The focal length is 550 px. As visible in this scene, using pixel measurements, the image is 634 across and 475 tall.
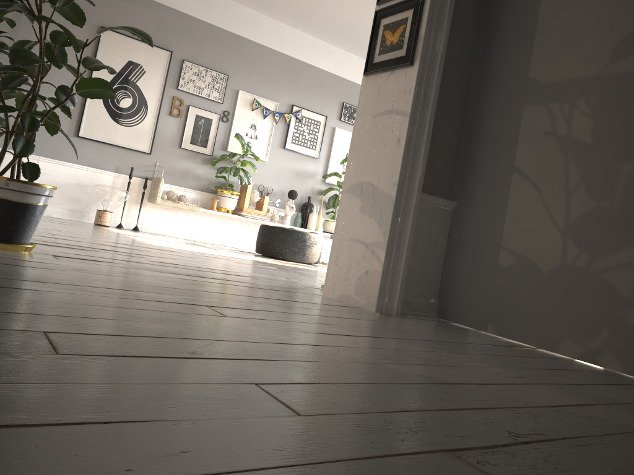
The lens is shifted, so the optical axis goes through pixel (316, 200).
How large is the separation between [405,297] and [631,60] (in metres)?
1.41

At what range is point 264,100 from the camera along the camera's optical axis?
711 centimetres

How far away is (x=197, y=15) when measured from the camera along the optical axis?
21.6 ft

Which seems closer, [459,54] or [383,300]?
[383,300]

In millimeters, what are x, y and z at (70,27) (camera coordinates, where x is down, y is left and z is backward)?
(-1825, 2606, -5785)

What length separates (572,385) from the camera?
1.58 m

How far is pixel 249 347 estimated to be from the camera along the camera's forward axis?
1.29 m

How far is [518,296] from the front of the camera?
2418 millimetres

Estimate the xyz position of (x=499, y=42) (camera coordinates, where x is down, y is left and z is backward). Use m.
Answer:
(-0.80, -0.93, -2.78)

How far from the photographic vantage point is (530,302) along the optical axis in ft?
7.76

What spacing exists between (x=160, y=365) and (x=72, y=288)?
0.79m

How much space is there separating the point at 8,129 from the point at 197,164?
4310 millimetres

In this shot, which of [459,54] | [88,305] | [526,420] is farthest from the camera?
[459,54]

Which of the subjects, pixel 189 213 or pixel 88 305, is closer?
pixel 88 305

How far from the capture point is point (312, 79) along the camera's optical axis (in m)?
7.54

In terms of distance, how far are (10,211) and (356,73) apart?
6.30 meters

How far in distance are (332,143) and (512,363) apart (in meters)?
6.14

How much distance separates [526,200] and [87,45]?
81.3 inches

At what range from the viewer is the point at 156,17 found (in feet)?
20.6

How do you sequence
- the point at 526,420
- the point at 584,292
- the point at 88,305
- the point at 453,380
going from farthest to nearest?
the point at 584,292, the point at 88,305, the point at 453,380, the point at 526,420

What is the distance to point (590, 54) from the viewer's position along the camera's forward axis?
2.36 meters

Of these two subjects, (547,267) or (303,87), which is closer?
(547,267)

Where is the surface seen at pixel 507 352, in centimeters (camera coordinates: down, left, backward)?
(56, -71, -203)
